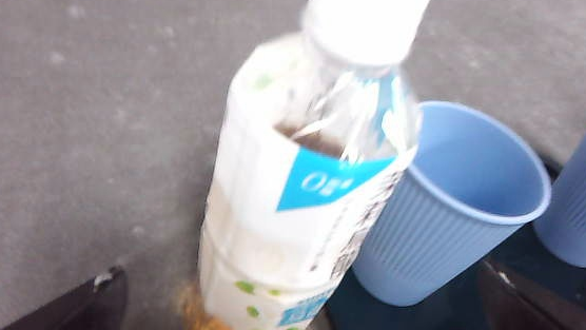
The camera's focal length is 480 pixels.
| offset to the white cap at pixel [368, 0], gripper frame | right 1.5 centimeters, up 6.7 centimeters, forward 2.2 centimeters |
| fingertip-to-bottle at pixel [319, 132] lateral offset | right 0.3 centimeters |
